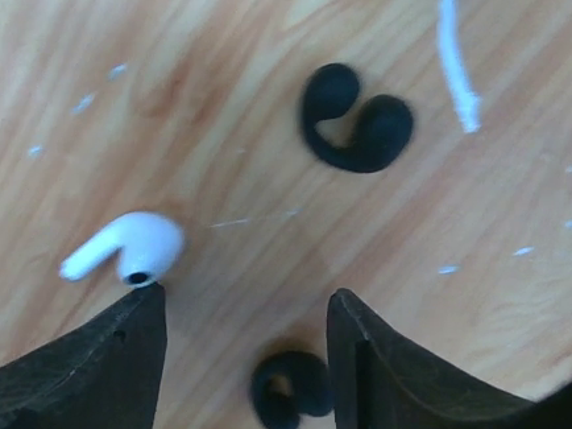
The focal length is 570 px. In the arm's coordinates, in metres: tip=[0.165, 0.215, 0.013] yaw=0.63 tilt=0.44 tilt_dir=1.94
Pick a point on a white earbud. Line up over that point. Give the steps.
White earbud: at (128, 248)
Spot straight below the gripper: (242, 290)
Error right in the image ≈ -0.029 m
Error up in the image ≈ 0.015 m
Image right, in the arm's axes = (cos(yaw), sin(yaw)) = (cos(0.63), sin(0.63)) = (0.808, 0.589)
Image up, in the arm's axes = (-sin(yaw), cos(yaw)) = (-0.589, 0.808)
Move = error right × image right + error up × image up = -0.029 × (0.808, 0.589) + 0.015 × (-0.589, 0.808) = (-0.032, -0.005) m
Goal = tip + move = (0.165, 0.215) + (-0.032, -0.005) = (0.133, 0.210) m
Length of the move = √((-0.032)² + (-0.005)²) = 0.032 m
Already lined up (within 0.02 m)? 0.032 ≥ 0.02, so no
